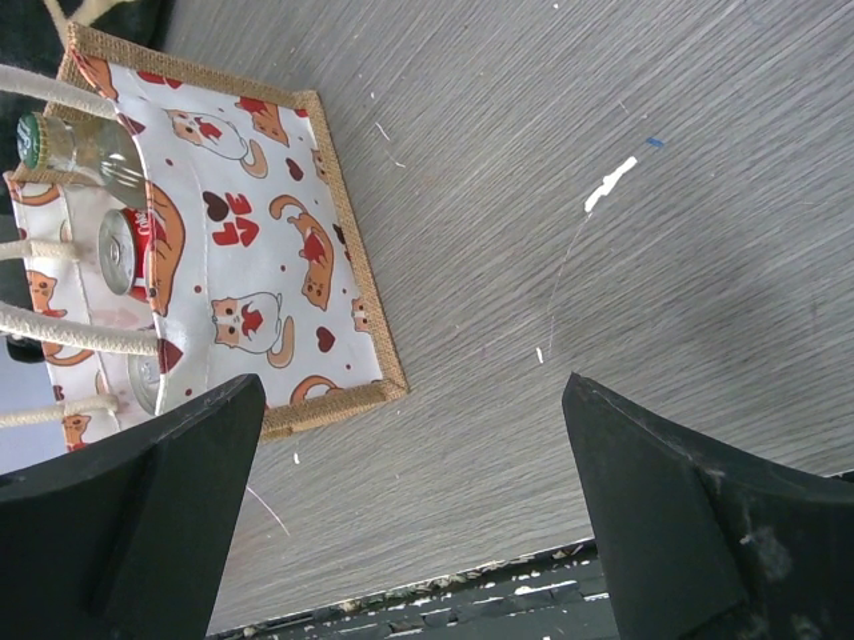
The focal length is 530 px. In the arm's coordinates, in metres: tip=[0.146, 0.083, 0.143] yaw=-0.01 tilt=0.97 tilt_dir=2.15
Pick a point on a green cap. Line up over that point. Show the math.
Green cap: at (31, 126)
Going straight down, the gripper lands at: (593, 336)
Gap right in the image ≈ -0.214 m
Gap up in the image ≈ 0.102 m
Image right, in the arm's axes = (cos(yaw), sin(yaw)) = (cos(-0.01), sin(-0.01)) = (1.000, -0.010)
Image up, in the arm's axes = (-sin(yaw), cos(yaw)) = (0.010, 1.000)
Move = gap right * image right + gap up * image up = -0.214 * (1.000, -0.010) + 0.102 * (0.010, 1.000) = (-0.213, 0.104) m
Goal = tip + move = (0.146, 0.083) + (-0.213, 0.104) = (-0.067, 0.187) m
Distance to move = sqrt((-0.213)^2 + 0.104^2) = 0.237 m
Lined up to begin with (within 0.02 m)? 0.237 >= 0.02, so no
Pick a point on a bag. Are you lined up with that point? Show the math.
Bag: at (259, 280)
Going straight down, the gripper lands at: (593, 336)
Gap right in the image ≈ -0.144 m
Gap up in the image ≈ 0.027 m
Image right, in the arm's axes = (cos(yaw), sin(yaw)) = (cos(-0.01), sin(-0.01)) = (1.000, -0.010)
Image up, in the arm's axes = (-sin(yaw), cos(yaw)) = (0.010, 1.000)
Move = gap right * image right + gap up * image up = -0.144 * (1.000, -0.010) + 0.027 * (0.010, 1.000) = (-0.144, 0.028) m
Goal = tip + move = (0.146, 0.083) + (-0.144, 0.028) = (0.002, 0.111) m
Distance to move = sqrt((-0.144)^2 + 0.028^2) = 0.147 m
Lined up (within 0.02 m)? 0.147 >= 0.02, so no
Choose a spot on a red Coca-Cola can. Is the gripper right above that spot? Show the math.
Red Coca-Cola can: at (126, 227)
Going straight down, the gripper lands at: (593, 336)
Gap right in the image ≈ -0.246 m
Gap up in the image ≈ 0.058 m
Image right, in the arm's axes = (cos(yaw), sin(yaw)) = (cos(-0.01), sin(-0.01)) = (1.000, -0.010)
Image up, in the arm's axes = (-sin(yaw), cos(yaw)) = (0.010, 1.000)
Move = gap right * image right + gap up * image up = -0.246 * (1.000, -0.010) + 0.058 * (0.010, 1.000) = (-0.245, 0.060) m
Goal = tip + move = (0.146, 0.083) + (-0.245, 0.060) = (-0.099, 0.143) m
Distance to move = sqrt((-0.245)^2 + 0.060^2) = 0.252 m
Lined up (within 0.02 m)? 0.252 >= 0.02, so no
